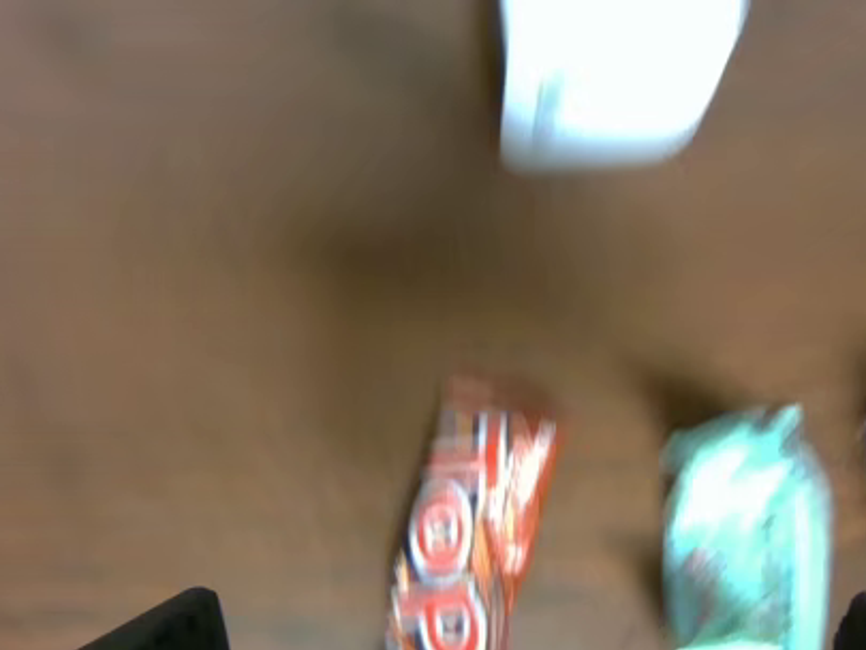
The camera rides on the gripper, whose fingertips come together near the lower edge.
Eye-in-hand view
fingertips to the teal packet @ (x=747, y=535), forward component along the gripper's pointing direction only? About 11.9 centimetres.
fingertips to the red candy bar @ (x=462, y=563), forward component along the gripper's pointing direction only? About 11.8 centimetres.
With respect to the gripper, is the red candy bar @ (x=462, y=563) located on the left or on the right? Left.
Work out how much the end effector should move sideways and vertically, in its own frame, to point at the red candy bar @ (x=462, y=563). 2.2 centimetres left, then 8.8 centimetres down.
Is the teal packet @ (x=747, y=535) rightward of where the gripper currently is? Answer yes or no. Yes.
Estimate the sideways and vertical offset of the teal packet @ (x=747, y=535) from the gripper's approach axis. 7.5 centimetres right, then 7.7 centimetres down.
